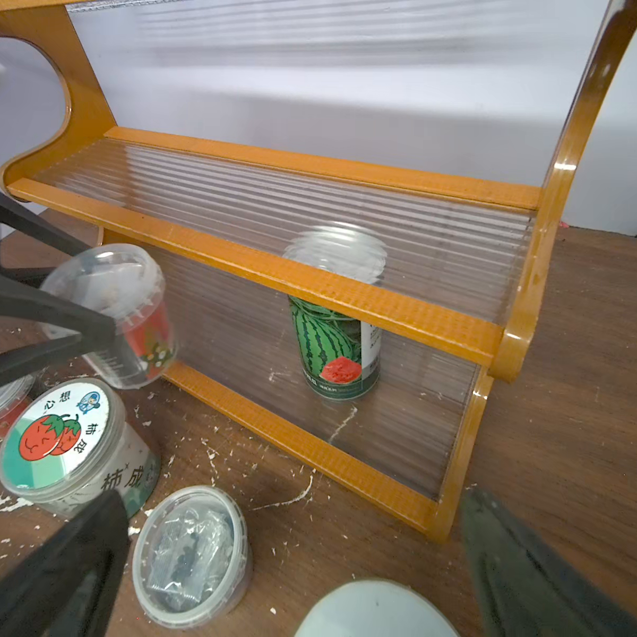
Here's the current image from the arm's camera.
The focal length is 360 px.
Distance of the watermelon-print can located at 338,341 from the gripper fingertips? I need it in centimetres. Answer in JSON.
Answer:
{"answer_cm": 17.1}
